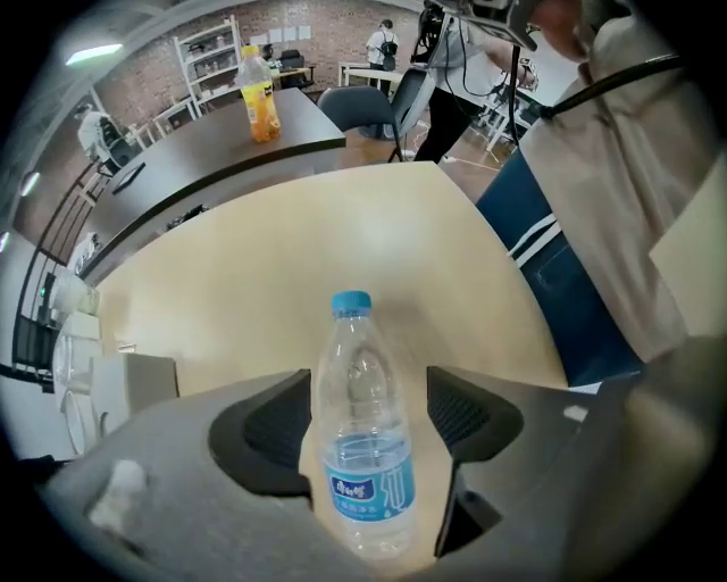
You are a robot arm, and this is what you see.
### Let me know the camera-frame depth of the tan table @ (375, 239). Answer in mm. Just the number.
212

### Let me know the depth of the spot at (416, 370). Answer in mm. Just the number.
160

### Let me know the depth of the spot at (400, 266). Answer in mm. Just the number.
201

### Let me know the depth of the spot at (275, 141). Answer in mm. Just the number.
294

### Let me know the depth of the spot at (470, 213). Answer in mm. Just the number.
247

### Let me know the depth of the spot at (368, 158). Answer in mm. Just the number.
1392

